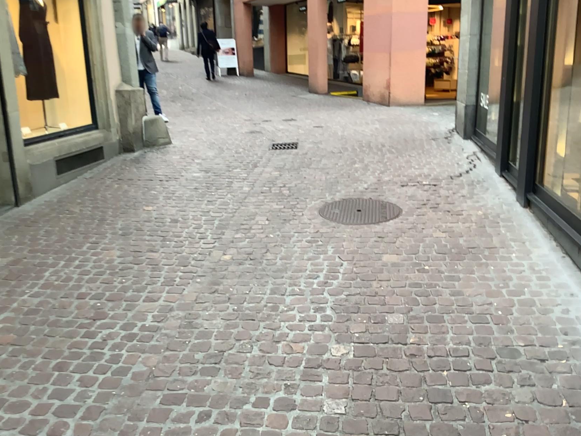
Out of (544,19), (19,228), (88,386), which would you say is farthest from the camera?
(19,228)

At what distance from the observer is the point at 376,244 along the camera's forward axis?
4.03m

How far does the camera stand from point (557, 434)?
213cm

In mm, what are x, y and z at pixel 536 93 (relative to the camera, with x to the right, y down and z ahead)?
(1910, -964, 4349)

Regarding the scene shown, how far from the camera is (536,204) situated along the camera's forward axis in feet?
14.4

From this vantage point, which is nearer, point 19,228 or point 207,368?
point 207,368

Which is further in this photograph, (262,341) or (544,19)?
(544,19)

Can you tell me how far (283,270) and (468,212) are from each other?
5.79ft

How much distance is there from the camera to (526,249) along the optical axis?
3.75 m

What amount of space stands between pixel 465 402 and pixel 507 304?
35.6 inches

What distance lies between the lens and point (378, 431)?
2.19 m

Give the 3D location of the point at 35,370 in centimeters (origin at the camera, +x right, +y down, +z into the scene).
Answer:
(-122, 73, 267)

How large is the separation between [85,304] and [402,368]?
1885 mm

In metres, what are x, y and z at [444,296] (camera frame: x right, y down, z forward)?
(0.87, 0.45, 3.19)

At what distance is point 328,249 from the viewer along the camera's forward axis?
3.99 meters

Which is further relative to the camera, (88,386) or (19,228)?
(19,228)

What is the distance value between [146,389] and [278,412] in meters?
0.63

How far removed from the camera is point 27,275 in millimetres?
3709

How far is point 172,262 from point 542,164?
290 centimetres

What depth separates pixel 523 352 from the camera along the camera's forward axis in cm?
261

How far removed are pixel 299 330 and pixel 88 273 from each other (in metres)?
1.63

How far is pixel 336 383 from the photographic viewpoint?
2.50 m

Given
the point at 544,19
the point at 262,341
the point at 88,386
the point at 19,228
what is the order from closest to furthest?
the point at 88,386
the point at 262,341
the point at 544,19
the point at 19,228
